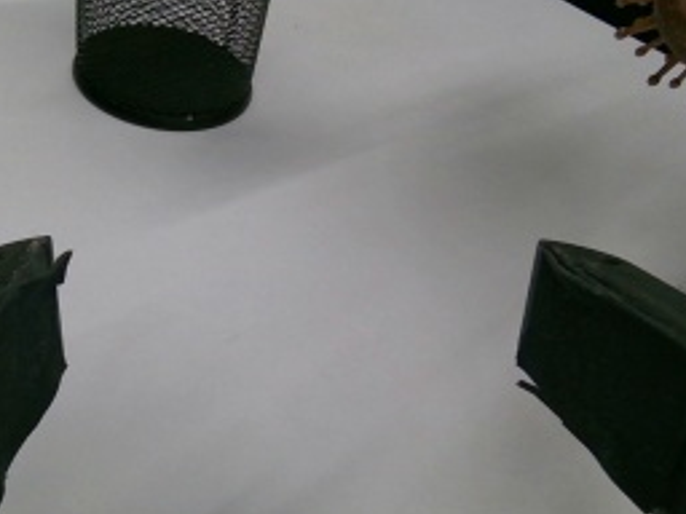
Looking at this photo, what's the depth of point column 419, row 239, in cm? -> 24.4 centimetres
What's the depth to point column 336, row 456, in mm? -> 163 millimetres
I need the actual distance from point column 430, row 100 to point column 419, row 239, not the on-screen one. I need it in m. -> 0.119 metres
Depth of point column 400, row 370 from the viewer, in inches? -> 7.6 inches
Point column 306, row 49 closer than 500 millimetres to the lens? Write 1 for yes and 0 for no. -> 1
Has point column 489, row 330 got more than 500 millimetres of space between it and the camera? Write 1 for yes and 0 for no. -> 0
